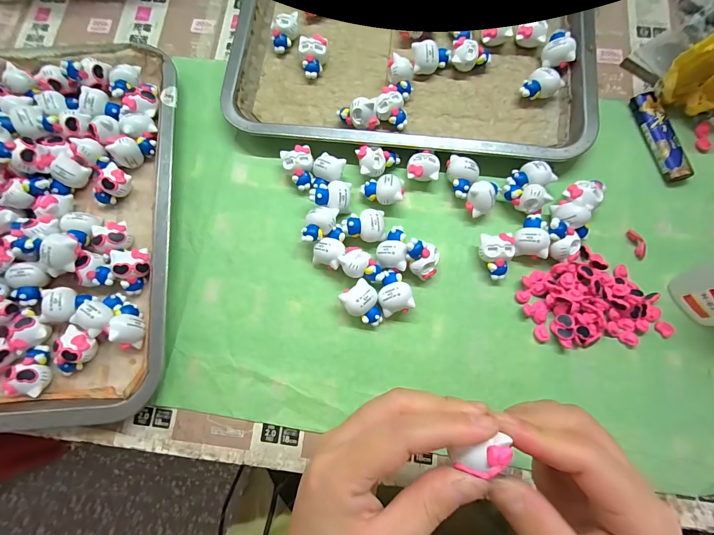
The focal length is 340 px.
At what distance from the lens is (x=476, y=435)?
138 mm

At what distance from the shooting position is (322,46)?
0.299 m

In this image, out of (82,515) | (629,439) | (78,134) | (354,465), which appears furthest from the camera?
(82,515)

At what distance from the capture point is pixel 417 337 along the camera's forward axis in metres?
0.258

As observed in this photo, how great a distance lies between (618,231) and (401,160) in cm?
18.3

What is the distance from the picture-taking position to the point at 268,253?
10.92 inches

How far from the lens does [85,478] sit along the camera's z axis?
945mm

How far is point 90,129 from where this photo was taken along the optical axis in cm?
28.1

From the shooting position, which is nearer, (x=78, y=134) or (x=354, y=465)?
(x=354, y=465)

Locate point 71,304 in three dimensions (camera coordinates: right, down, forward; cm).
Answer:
(-21.3, 2.7, 25.5)

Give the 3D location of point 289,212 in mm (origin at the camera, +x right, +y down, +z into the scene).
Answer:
(-56, -46, 284)

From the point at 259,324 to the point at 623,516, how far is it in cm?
22.8

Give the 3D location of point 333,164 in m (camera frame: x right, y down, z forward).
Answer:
(-0.019, -0.082, 0.271)

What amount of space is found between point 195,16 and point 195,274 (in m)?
0.260

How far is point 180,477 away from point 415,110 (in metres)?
1.116

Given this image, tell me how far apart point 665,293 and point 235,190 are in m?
0.352

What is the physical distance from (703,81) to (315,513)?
1.325 feet

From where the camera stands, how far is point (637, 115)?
0.961 ft

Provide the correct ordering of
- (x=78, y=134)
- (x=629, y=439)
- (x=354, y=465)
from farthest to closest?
(x=78, y=134) → (x=629, y=439) → (x=354, y=465)

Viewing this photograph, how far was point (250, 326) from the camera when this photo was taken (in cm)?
26.4

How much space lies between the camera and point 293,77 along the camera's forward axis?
12.36 inches

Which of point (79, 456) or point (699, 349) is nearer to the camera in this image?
point (699, 349)

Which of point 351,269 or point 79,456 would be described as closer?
point 351,269
